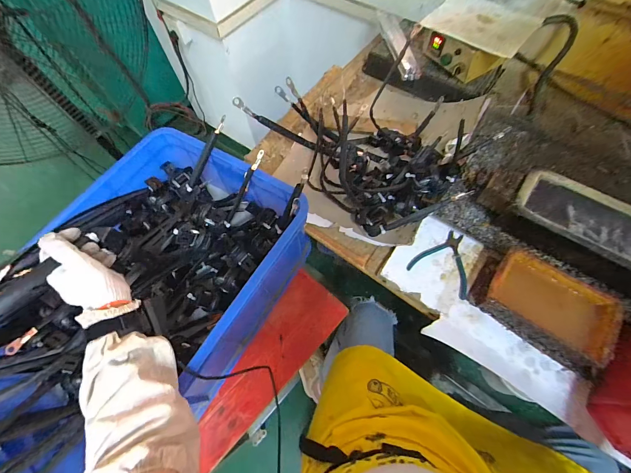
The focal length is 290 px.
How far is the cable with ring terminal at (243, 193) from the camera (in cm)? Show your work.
Edges: (262, 149), (226, 226)
Real span across the line of sight ≈ 17.6 cm
Span in pixels = √((262 − 226)² + (226 − 149)²) = 85 px
Distance from the camera = focal length × real span / span in pixels = 290 × 17.6 / 85 = 60.0 cm
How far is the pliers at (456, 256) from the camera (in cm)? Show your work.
Edges: (461, 234), (461, 300)
Real span across the line of sight ≈ 14.2 cm
Span in pixels = 300 − 234 = 66 px
Distance from the camera = focal length × real span / span in pixels = 290 × 14.2 / 66 = 62.4 cm
